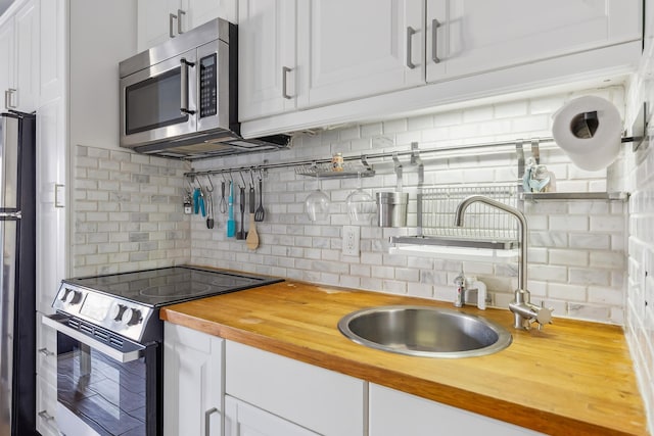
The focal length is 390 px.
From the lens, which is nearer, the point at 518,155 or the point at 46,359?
the point at 518,155

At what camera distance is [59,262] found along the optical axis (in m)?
1.99

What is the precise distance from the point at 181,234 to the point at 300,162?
1.04m

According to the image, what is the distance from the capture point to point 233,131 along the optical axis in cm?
171

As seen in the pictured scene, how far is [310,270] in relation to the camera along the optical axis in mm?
1940

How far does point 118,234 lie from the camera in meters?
2.15

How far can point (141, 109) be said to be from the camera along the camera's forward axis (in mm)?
2053

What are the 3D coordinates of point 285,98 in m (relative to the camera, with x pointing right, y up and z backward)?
(-0.16, 0.47, -1.53)

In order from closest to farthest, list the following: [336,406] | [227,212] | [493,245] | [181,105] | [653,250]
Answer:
[653,250] → [336,406] → [493,245] → [181,105] → [227,212]

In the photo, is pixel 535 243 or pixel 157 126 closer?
pixel 535 243

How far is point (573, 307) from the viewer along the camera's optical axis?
1277 mm

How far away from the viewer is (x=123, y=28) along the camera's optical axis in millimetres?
2135

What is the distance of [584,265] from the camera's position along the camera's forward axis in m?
1.26

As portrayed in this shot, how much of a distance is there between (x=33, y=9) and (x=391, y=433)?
2.79 m

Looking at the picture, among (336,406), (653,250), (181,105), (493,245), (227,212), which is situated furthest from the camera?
(227,212)

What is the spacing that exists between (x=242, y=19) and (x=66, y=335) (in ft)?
5.27

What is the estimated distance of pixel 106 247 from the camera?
2.10m

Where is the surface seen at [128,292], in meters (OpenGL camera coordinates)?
(-0.87, -0.33, -1.70)

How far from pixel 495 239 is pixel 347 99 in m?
0.70

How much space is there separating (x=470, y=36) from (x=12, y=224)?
2.37m

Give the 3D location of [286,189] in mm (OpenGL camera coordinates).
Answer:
(-211, 149, -2039)

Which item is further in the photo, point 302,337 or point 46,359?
point 46,359

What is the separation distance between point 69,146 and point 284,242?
1.18 metres
